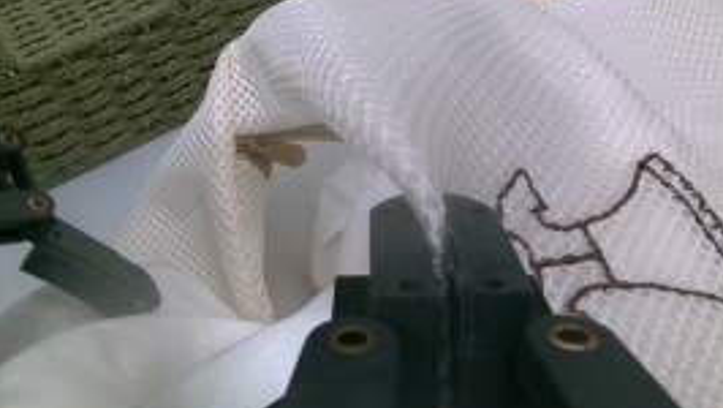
Input: Give me the difference in range between the spot at pixel column 645, row 218 and the spot at pixel column 468, row 216, the first being farther.
Output: 4.3 centimeters
Input: Give me the difference in range between the spot at pixel column 563, row 150 and the spot at pixel column 463, row 371, the first being farther.
Output: 8.1 centimeters
Input: Give me the difference in range between the spot at pixel column 63, row 238 and the spot at pixel column 585, row 246, the first being farther.
Output: 3.9 centimeters
Input: what depth is the spot at pixel column 618, row 91 at
Output: 17.2 centimeters
Input: Using depth, how far is the spot at pixel column 585, row 246 from the spot at pixel column 463, row 371?
Output: 7.2 centimeters
Input: How far does the spot at pixel column 618, row 91 sit from the spot at pixel column 468, row 216?
Output: 9.5 centimeters
